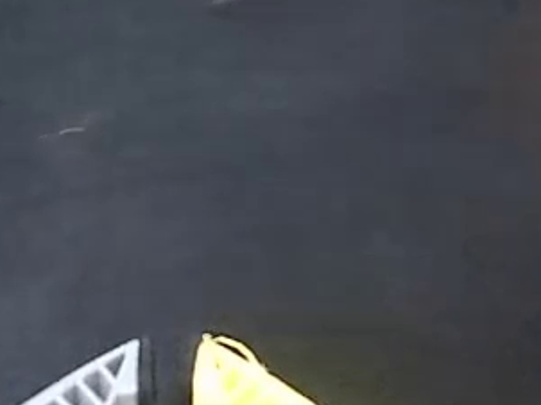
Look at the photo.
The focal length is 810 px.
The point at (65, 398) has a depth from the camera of 111mm.
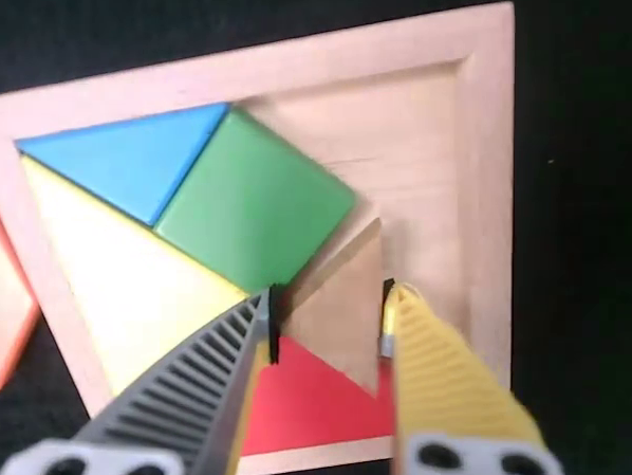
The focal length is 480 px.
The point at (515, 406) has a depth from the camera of 86mm.
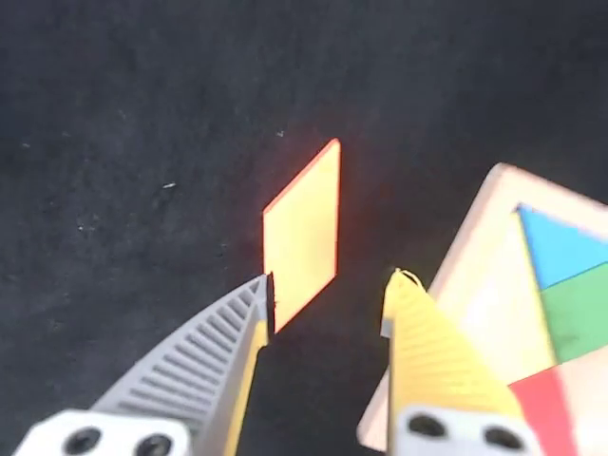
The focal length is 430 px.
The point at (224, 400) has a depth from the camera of 85mm.
